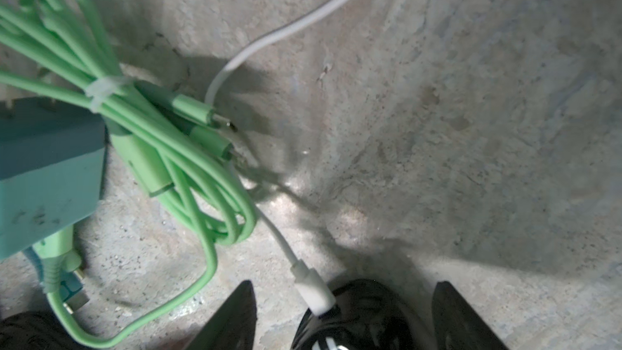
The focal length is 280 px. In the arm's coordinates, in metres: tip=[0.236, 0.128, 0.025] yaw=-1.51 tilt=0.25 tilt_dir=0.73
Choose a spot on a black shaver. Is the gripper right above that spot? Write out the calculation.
Black shaver: at (348, 341)
Where the gripper would land: (351, 250)
Error right in the image ≈ 0.002 m
Error up in the image ≈ -0.014 m
Image right, in the arm's axes = (cos(yaw), sin(yaw)) = (cos(-1.51), sin(-1.51)) = (0.061, -0.998)
Image up, in the arm's axes = (-sin(yaw), cos(yaw)) = (0.998, 0.061)
Move = error right · image right + error up · image up = 0.002 · (0.061, -0.998) + (-0.014) · (0.998, 0.061) = (-0.014, -0.003) m
Target = tip + move = (0.236, 0.128) + (-0.014, -0.003) = (0.222, 0.125) m
Distance to move = √((-0.014)² + (-0.003)²) = 0.014 m
Lined up (within 0.02 m)? 0.014 < 0.02, so yes
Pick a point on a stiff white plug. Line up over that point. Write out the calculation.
Stiff white plug: at (313, 292)
Where the gripper would land: (351, 250)
Error right in the image ≈ -0.012 m
Error up in the image ≈ -0.007 m
Image right, in the arm's axes = (cos(yaw), sin(yaw)) = (cos(-1.51), sin(-1.51)) = (0.061, -0.998)
Image up, in the arm's axes = (-sin(yaw), cos(yaw)) = (0.998, 0.061)
Move = error right · image right + error up · image up = -0.012 · (0.061, -0.998) + (-0.007) · (0.998, 0.061) = (-0.008, 0.012) m
Target = tip + move = (0.236, 0.128) + (-0.008, 0.012) = (0.228, 0.140) m
Distance to move = √((-0.008)² + 0.012²) = 0.014 m
Lined up to begin with (within 0.02 m)? 0.014 < 0.02, so yes
